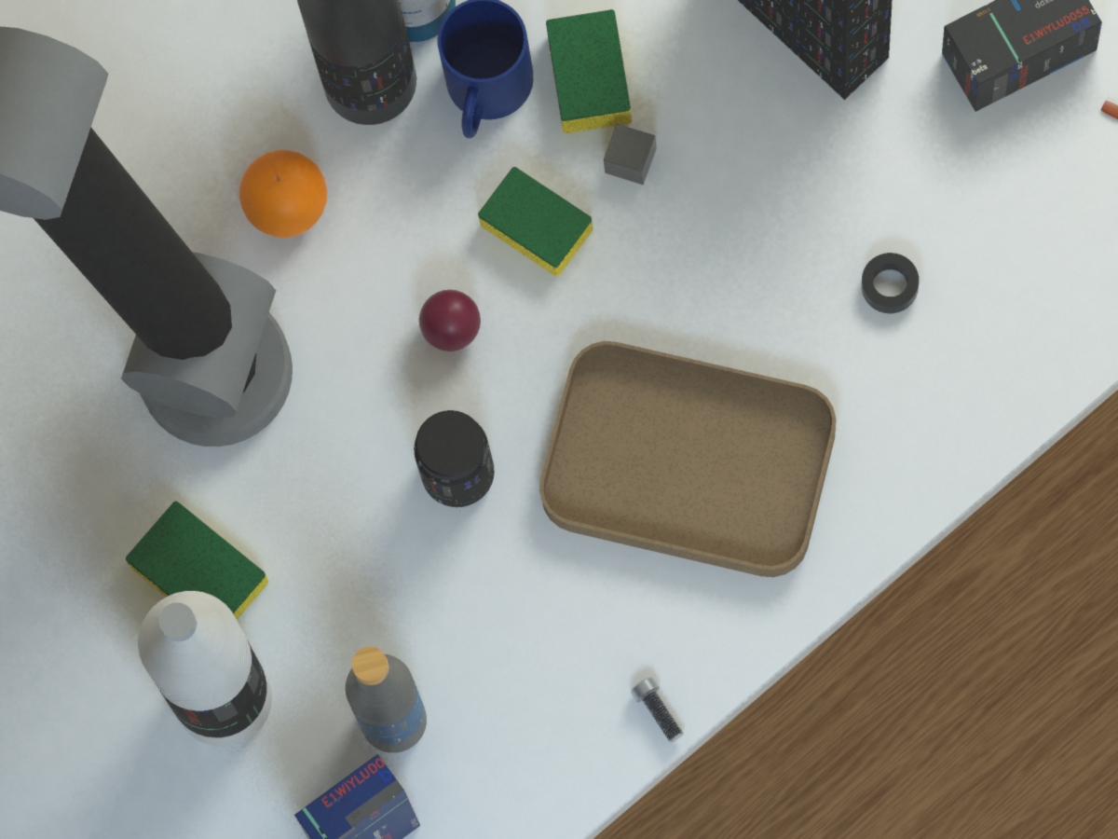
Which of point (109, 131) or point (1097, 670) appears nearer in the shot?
point (109, 131)

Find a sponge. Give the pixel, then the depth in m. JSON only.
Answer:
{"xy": [195, 561], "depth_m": 3.940}

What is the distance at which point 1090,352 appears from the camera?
3982 mm

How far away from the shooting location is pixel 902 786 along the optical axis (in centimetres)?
470.4

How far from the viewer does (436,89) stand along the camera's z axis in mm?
4086

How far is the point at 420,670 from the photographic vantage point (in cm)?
393.4

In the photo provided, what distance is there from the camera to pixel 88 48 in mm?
4116

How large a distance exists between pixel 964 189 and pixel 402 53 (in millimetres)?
535

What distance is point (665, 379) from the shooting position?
399.4 cm

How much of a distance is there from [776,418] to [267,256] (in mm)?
498

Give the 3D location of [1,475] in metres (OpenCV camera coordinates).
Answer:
(-0.512, 0.052, 4.005)

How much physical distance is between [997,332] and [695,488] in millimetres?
313

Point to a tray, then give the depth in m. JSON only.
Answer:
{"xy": [688, 459], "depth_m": 3.972}

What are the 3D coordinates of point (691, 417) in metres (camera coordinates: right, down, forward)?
(0.121, -0.002, 3.983)

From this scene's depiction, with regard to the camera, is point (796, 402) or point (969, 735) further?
point (969, 735)

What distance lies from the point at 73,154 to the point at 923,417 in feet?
3.052

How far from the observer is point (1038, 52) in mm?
3986

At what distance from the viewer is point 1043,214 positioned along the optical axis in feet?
13.192
